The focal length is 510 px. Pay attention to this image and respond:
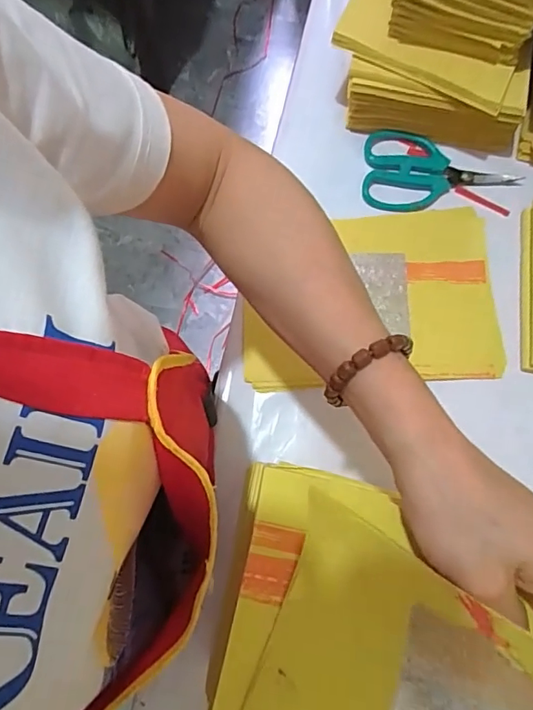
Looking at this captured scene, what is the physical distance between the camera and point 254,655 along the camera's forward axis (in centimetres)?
27.5

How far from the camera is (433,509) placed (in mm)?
217

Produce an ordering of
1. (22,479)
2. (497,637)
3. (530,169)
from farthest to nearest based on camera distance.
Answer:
(530,169) > (497,637) > (22,479)

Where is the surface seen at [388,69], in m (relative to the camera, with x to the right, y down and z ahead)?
(0.109, -0.260, 0.460)

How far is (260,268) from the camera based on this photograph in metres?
0.27

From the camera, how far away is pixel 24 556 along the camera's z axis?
16.8 cm

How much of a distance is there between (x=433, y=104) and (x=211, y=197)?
307mm

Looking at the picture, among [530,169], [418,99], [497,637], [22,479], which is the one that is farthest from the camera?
[530,169]

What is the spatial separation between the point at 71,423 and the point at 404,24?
1.491 ft

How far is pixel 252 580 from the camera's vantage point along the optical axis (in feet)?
0.93

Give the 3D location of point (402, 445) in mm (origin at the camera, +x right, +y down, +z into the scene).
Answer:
(60, 39, 228)

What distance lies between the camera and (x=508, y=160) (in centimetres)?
52.3

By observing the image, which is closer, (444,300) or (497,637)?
(497,637)

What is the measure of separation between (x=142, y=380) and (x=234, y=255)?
10.5cm

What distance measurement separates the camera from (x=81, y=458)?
0.18m

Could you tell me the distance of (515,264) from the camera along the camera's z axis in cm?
52.4

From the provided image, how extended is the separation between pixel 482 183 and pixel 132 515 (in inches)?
18.75

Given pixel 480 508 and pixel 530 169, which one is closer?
pixel 480 508

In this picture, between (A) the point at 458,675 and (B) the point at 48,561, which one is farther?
(A) the point at 458,675

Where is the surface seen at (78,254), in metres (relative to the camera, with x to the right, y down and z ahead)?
(-0.073, -0.039, 0.192)

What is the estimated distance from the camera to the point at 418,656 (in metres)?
0.24

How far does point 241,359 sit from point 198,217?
199 millimetres

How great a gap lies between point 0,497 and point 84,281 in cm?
8.1
